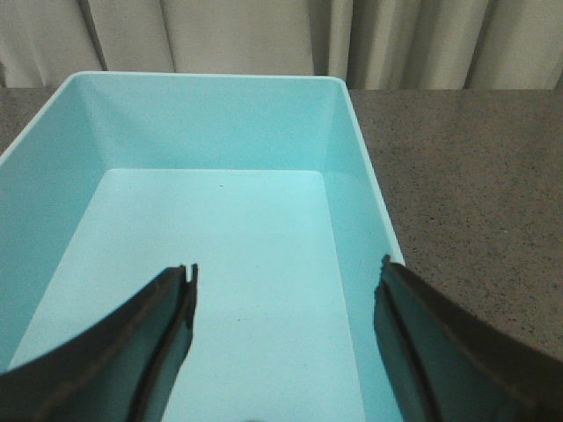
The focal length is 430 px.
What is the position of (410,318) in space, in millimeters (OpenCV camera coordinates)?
(28, 28, 95)

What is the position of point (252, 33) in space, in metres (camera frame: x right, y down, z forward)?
(-0.038, -0.199, 0.547)

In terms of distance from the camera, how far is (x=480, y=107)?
0.579m

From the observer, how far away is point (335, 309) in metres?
0.313

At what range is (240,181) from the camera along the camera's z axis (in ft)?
1.405

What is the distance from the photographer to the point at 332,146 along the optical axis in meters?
0.397

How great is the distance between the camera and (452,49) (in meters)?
0.586

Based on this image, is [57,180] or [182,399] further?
[57,180]

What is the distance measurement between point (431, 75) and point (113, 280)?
0.506 meters

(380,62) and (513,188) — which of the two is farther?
(380,62)

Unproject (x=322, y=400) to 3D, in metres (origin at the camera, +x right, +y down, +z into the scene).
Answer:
(0.024, 0.126, 0.262)

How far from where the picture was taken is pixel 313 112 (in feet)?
1.333

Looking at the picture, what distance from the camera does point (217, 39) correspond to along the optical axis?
55.2 centimetres

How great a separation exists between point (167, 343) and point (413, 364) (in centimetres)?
5.4

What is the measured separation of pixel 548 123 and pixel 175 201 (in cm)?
47.1

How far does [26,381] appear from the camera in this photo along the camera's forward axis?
0.065 metres

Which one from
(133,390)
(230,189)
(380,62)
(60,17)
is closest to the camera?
(133,390)

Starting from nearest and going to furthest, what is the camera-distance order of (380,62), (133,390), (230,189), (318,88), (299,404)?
(133,390) < (299,404) < (318,88) < (230,189) < (380,62)

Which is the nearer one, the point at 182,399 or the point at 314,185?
the point at 182,399

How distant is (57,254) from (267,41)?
360 mm

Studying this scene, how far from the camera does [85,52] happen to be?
1.795 ft

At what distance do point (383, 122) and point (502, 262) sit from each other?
0.779 ft

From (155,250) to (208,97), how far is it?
0.144 meters
